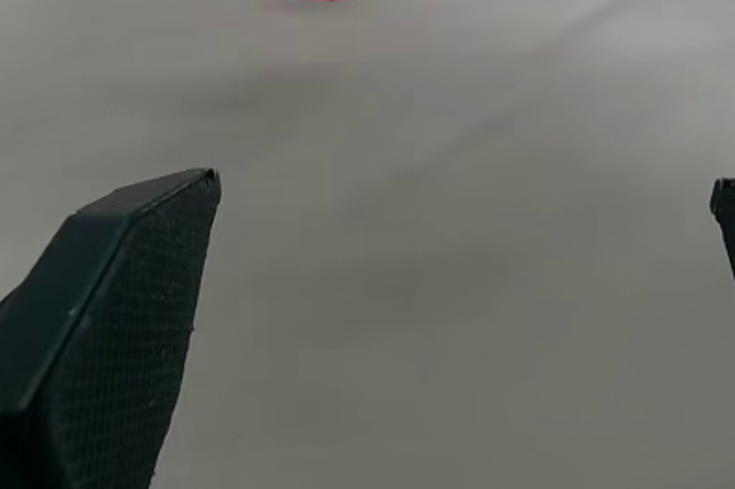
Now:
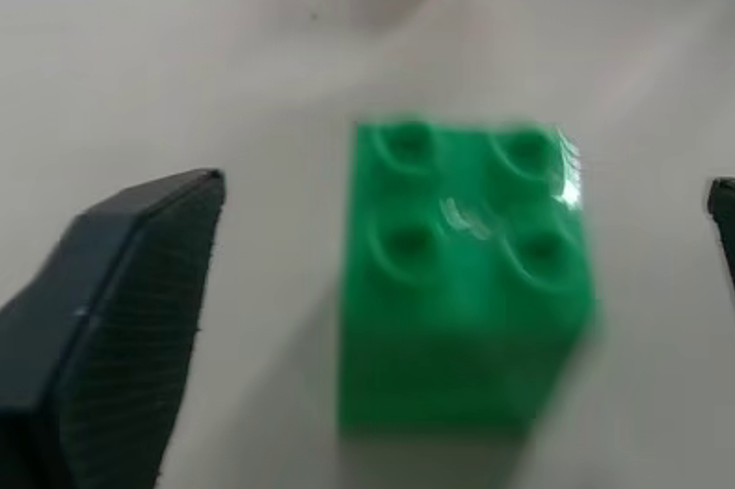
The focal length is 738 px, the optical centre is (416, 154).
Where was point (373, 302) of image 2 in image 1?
moved
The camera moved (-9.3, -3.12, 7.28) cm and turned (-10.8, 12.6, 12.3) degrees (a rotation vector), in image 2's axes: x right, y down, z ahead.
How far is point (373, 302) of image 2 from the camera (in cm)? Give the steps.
Match in image 1: it moved, so can't triangulate
Estimated depth ≈ 8.9 cm
